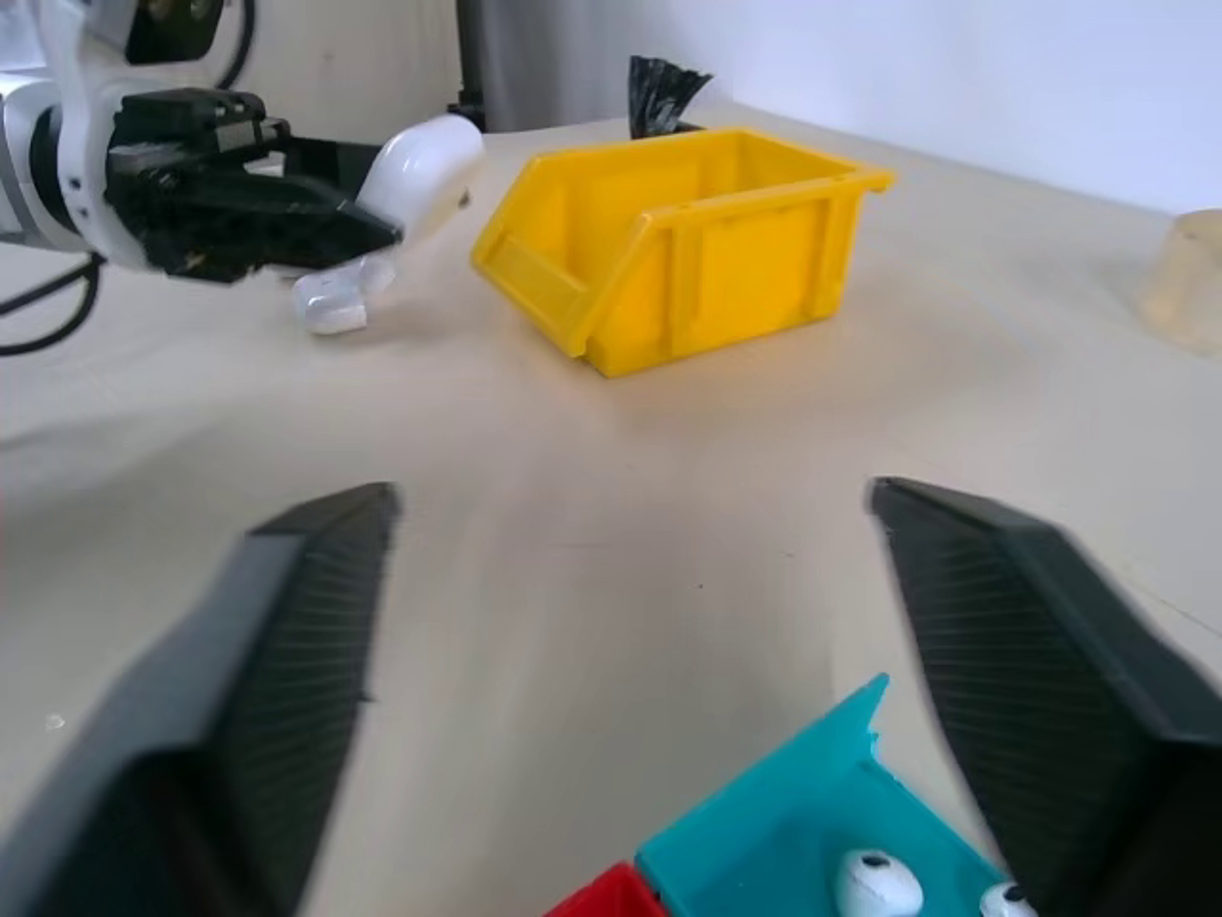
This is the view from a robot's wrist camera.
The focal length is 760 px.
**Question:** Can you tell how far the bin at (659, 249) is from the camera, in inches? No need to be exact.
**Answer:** Estimated at 13 in.

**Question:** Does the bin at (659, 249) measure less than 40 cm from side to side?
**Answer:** yes

